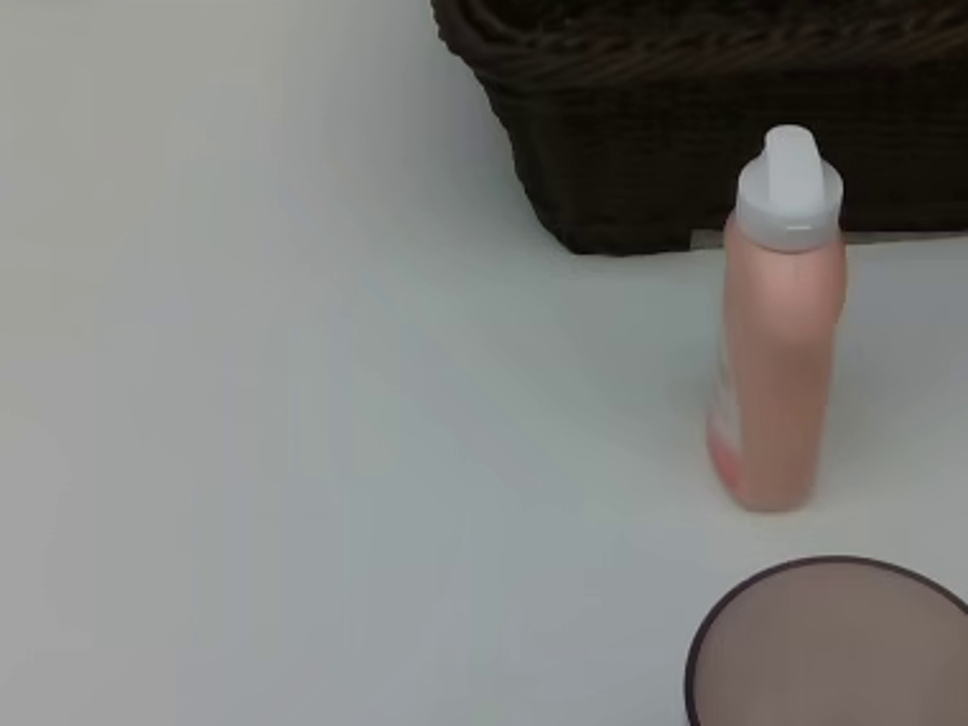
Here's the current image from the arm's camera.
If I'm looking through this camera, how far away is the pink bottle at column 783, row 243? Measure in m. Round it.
Its depth is about 0.41 meters.
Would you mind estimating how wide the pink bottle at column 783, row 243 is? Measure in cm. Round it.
Roughly 3 centimeters.
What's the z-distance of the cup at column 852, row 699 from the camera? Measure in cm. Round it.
I'd estimate 37 centimeters.
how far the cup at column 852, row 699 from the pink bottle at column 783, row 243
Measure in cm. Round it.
About 12 centimeters.
